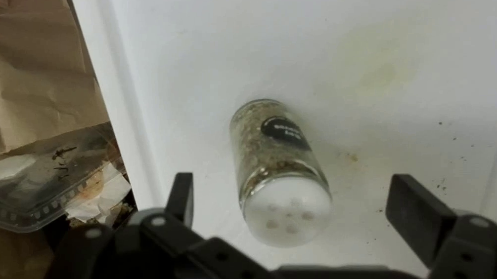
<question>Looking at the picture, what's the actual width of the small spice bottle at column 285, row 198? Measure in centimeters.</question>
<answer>3.9 centimeters</answer>
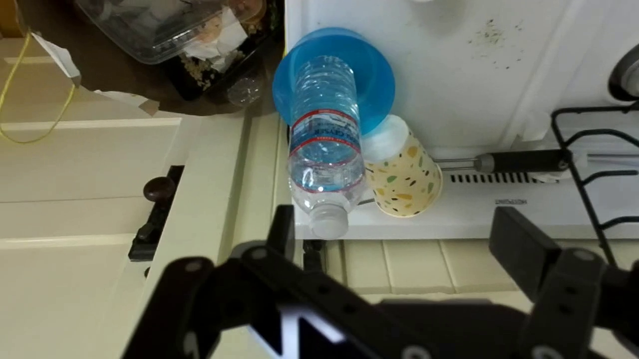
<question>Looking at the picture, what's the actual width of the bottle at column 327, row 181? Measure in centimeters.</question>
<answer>5.5 centimeters</answer>
